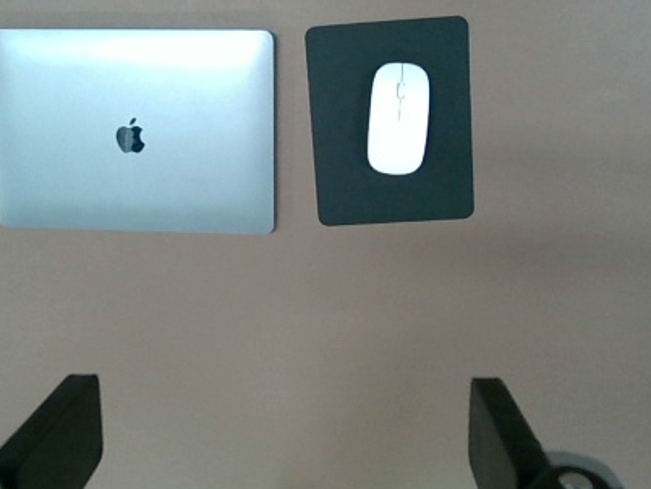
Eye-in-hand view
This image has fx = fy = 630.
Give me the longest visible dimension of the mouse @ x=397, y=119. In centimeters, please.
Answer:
Approx. 11.2 centimetres.
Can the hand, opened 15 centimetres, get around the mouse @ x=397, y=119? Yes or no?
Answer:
Yes.
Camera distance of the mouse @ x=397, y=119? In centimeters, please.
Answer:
Approx. 62.6 centimetres.
